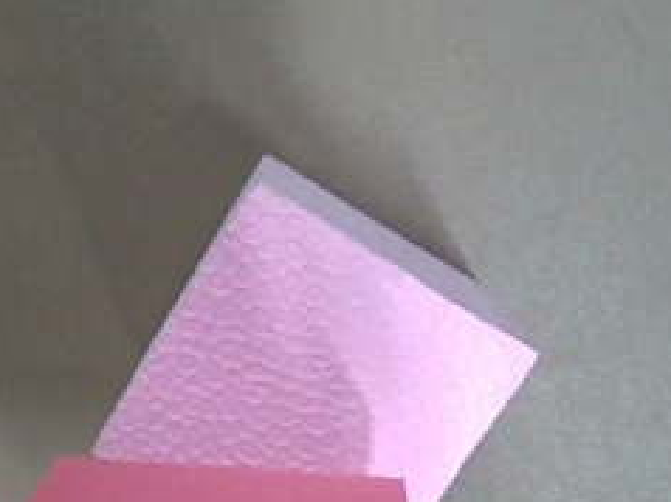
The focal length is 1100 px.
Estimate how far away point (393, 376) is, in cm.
19.3
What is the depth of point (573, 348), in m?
0.255
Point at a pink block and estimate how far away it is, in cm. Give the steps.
Pixel: (322, 345)
Endpoints: (179, 303), (457, 469)
Span in the image = √((457 − 179)² + (469 − 303)²) = 324 px
True span ≈ 5.8 cm
Distance = focal length × true span ÷ span in the image = 1100 × 5.8 ÷ 324 = 19.7 cm
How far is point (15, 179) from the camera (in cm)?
25.2
